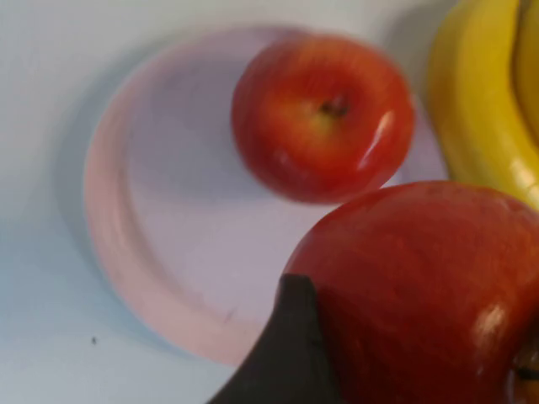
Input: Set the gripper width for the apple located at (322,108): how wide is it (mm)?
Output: 78mm
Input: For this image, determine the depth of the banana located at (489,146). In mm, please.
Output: 237mm
